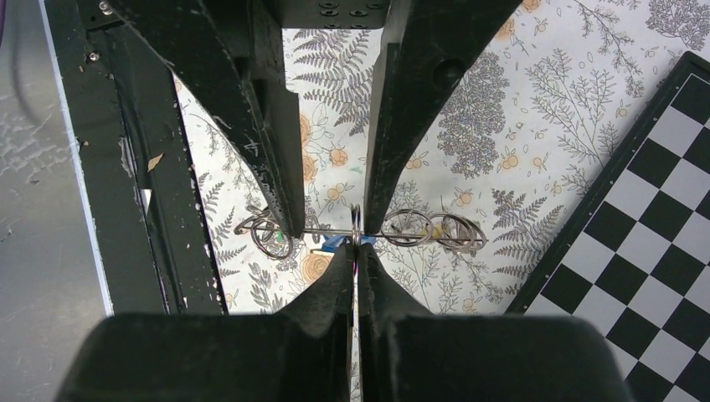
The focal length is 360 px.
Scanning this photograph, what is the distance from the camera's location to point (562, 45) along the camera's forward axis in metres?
0.363

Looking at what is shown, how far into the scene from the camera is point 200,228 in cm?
38.6

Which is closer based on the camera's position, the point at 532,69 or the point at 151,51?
the point at 532,69

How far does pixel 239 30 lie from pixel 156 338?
0.221 ft

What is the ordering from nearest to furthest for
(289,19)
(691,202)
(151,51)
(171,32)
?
(171,32) < (289,19) < (691,202) < (151,51)

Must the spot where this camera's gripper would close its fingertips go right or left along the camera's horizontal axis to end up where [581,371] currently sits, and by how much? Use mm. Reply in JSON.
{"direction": "right", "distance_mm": 20}

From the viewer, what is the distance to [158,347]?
0.032 metres

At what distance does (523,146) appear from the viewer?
363 mm

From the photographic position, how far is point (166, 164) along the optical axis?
39.0cm

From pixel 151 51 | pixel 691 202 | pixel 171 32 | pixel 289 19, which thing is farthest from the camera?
pixel 151 51

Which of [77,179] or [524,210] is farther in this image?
[77,179]

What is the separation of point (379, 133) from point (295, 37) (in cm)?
33.3

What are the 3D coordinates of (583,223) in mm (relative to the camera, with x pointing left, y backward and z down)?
(-212, -338, 17)

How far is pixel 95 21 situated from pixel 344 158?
318 mm

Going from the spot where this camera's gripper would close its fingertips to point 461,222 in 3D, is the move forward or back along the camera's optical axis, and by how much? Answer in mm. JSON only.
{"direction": "forward", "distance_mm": 216}

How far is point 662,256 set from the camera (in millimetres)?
331

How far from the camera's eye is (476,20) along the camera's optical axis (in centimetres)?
6.9

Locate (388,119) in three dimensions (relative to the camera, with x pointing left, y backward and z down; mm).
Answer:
(-8, -96, -23)

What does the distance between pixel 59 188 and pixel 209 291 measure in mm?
207

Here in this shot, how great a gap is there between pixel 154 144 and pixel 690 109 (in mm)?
534

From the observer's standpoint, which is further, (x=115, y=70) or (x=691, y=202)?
(x=115, y=70)

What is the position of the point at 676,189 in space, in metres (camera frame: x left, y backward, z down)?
(-0.294, -0.331, -0.014)

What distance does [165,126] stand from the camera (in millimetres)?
391

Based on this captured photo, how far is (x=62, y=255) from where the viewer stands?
0.395 meters

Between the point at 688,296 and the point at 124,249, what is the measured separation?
561 millimetres

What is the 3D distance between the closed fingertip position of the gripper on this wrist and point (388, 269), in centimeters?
22.9

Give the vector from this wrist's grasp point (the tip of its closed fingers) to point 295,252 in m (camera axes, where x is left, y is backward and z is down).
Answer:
(0.064, -0.229, 0.031)
